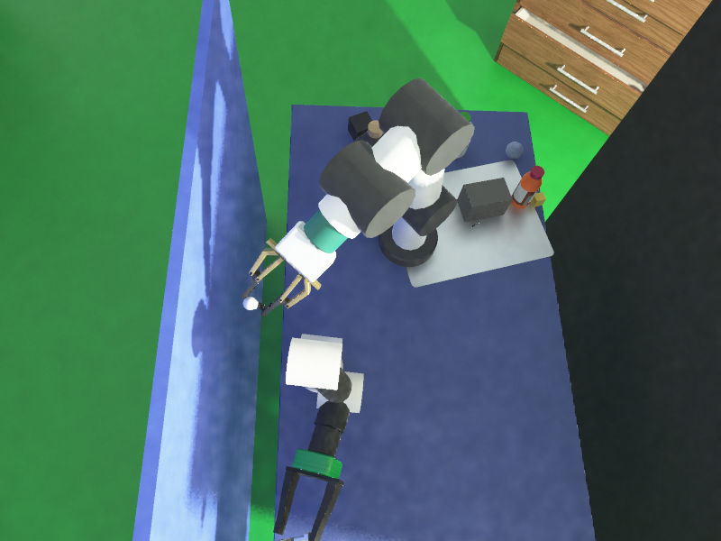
Q1. What is the depth value of the box near (484, 199) (m)? Reply in plain English.
A1. Roughly 1.33 m.

Q2. How far is the ball near (514, 150) from me, looking through this camera (m)? Reply in plain English.
A2. Somewhere near 1.43 m.

Q3. If you measured from the camera, would the bottle near (527, 187) or the spot at pixel (268, 200) be closer? Reply in plain English.
A3. The bottle near (527, 187) is nearer.

